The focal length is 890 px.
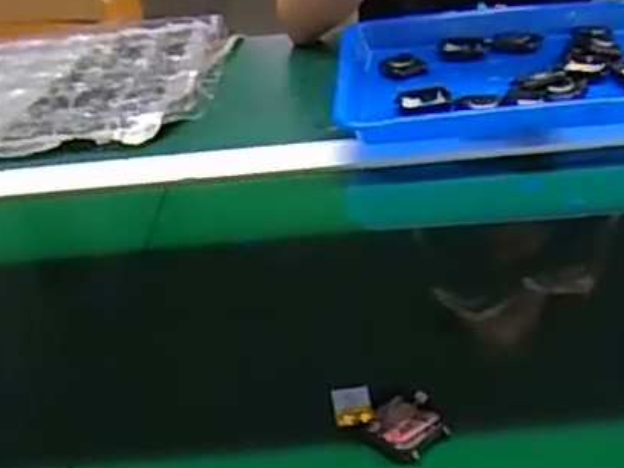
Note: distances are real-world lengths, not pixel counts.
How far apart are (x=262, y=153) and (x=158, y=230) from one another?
0.336 ft

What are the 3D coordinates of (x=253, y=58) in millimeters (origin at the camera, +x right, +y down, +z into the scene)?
(-61, -183, 943)

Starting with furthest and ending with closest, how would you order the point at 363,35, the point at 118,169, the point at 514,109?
the point at 363,35 → the point at 118,169 → the point at 514,109

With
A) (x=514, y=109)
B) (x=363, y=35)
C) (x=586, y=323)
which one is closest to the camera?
(x=514, y=109)

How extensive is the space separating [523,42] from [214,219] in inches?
13.31

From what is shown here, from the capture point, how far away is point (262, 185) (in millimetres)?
722

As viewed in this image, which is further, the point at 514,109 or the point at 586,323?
the point at 586,323

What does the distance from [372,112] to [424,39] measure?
148 millimetres

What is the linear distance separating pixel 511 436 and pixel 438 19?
0.443m

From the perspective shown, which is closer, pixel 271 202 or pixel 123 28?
pixel 271 202

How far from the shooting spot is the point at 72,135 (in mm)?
783

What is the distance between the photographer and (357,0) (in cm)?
91.0

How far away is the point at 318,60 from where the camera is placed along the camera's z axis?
3.049 feet

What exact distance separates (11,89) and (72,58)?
0.073 metres

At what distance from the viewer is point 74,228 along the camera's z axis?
0.746 metres

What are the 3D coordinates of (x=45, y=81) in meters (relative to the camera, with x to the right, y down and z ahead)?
(-0.255, -0.146, 0.884)

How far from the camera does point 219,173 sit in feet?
2.386

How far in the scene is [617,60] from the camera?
2.422 ft

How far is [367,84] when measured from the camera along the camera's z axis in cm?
78.1

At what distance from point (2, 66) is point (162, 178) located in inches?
11.71

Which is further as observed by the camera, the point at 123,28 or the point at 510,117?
the point at 123,28

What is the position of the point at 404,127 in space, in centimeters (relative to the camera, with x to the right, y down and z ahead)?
(7.3, -8.3, 69.4)

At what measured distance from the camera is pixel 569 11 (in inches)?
32.79
